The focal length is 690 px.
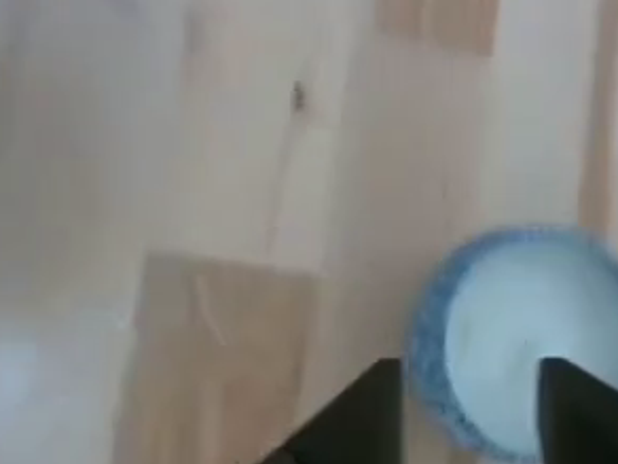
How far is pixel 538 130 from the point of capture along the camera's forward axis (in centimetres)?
21.3

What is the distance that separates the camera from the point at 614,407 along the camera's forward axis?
0.080 m

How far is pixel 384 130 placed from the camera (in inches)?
8.17

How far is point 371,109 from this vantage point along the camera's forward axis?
0.683 feet

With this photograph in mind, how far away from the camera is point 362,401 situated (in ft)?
0.282

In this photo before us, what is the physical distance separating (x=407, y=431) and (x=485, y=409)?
2.9 centimetres

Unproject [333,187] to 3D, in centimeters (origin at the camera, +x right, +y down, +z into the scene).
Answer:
(0.8, -1.3, 20.3)

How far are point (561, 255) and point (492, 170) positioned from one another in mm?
39

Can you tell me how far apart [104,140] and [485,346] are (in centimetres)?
11.8

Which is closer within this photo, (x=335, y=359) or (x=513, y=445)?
(x=513, y=445)

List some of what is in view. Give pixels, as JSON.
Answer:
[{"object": "tin", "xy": [536, 346]}]

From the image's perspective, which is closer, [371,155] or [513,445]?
[513,445]

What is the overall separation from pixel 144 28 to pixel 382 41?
2.69 inches

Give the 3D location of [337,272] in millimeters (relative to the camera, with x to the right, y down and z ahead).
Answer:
(9, 12, 198)

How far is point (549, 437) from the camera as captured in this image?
0.091 metres

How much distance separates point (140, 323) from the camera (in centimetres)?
19.1

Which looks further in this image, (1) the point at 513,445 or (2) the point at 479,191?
(2) the point at 479,191

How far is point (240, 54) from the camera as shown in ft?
0.681
